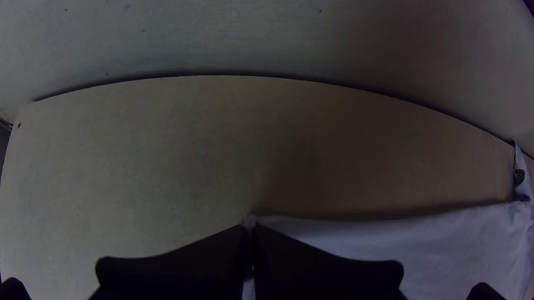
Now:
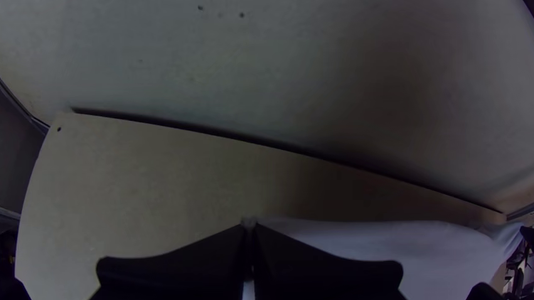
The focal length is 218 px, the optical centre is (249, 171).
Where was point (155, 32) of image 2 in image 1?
out of view
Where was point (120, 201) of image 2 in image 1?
[67, 189]
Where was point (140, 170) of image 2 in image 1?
[86, 143]
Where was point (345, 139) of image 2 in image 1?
[367, 55]
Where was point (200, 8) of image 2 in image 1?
out of view
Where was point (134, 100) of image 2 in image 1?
[82, 64]
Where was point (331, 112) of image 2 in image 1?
[338, 8]
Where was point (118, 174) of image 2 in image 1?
[64, 155]
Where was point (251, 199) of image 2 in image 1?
[237, 155]
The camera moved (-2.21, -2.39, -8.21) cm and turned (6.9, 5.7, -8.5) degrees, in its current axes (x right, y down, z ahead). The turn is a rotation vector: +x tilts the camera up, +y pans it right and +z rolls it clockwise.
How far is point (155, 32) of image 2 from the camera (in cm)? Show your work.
Match in image 1: out of view, so can't triangulate
Estimated depth: about 13.6 cm
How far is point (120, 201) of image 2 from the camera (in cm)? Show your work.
Match in image 1: (67, 189)
Lens distortion: too large to triangulate
Estimated depth: about 18.8 cm
